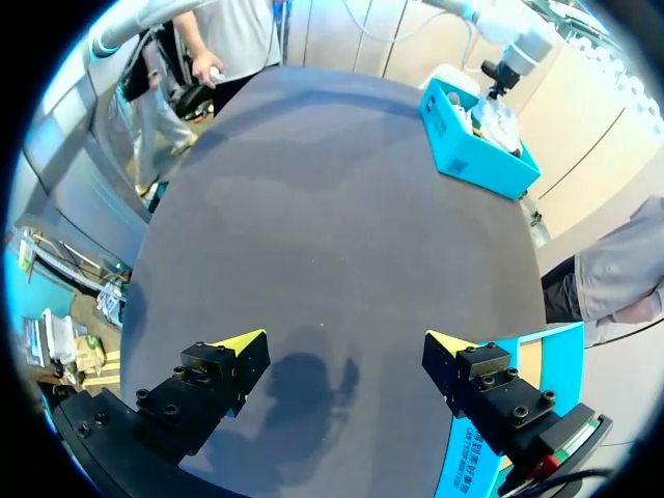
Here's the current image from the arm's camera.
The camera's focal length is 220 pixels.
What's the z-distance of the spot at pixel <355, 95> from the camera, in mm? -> 591 millimeters
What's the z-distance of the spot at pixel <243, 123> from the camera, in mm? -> 466 millimeters
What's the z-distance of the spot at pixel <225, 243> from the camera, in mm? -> 340 millimeters
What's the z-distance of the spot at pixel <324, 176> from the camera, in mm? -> 425 millimeters
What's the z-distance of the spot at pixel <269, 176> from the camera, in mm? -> 406 millimeters
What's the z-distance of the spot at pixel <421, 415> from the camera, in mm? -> 277 millimeters
